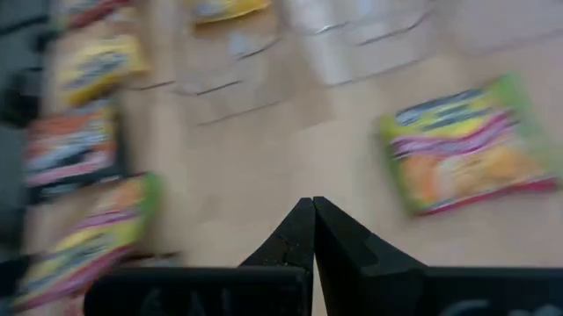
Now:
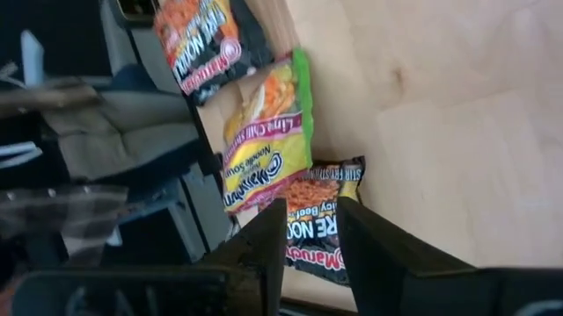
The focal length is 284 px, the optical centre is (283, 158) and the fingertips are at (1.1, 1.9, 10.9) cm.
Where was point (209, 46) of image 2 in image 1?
[81, 154]
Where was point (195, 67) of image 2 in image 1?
[58, 166]
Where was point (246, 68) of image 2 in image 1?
[112, 175]
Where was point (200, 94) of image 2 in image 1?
[53, 187]
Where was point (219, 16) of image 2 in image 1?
[104, 135]
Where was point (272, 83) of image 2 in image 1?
[127, 189]
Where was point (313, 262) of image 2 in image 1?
out of view
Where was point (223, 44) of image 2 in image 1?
[97, 155]
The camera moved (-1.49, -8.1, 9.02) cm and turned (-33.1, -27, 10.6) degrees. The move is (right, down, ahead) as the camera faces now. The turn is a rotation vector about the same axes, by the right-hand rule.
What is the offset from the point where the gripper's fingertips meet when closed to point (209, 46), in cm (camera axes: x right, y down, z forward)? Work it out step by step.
In image 1: (81, 154)
Lens distortion: small
Corrected for the turn = (81, 154) rotated by (33.1, 27, -10.6) degrees = (216, 12)
Parallax in y = 12 - 46 = -34 px
Pixels from centre = 12 - 158 = -146 px
Depth = (focal length * move down - pixels from centre * move ahead) / parallax = (284 * (-8.1) - (-146) * 9.02) / (-34) = (-2300.4 - (-1316.92)) / (-34) = -983.48 / (-34) = 28.9 cm
Right of the camera = (x - centre x) * depth / focal length = (209 - 283) * 28.9 / 284 = -7.5 cm
Down from the camera = (y - centre y) * depth / focal length = (46 - 158) * 28.9 / 284 = -11.4 cm
Offset = (right, down, depth) - fingertips = (-7.5, -11.4, 28.9) - (1.1, 1.9, 10.9) = (-8.6, -13.3, 18.0) cm
If I closed now, would that point be between the fingertips? no
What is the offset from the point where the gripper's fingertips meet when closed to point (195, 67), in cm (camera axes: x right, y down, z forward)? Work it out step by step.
In image 1: (58, 166)
Lens distortion: small
Corrected for the turn = (58, 166) rotated by (33.1, 27, -10.6) degrees = (204, 29)
Parallax in y = 29 - 67 = -38 px
Pixels from centre = 29 - 158 = -129 px
Depth = (focal length * move down - pixels from centre * move ahead) / parallax = (284 * (-8.1) - (-129) * 9.02) / (-38) = (-2300.4 - (-1163.58)) / (-38) = -1136.82 / (-38) = 29.9 cm
Right of the camera = (x - centre x) * depth / focal length = (195 - 283) * 29.9 / 284 = -9.3 cm
Down from the camera = (y - centre y) * depth / focal length = (67 - 158) * 29.9 / 284 = -9.6 cm
Offset = (right, down, depth) - fingertips = (-9.3, -9.6, 29.9) - (1.1, 1.9, 10.9) = (-10.4, -11.5, 19.0) cm
If I closed now, would that point be between the fingertips? no
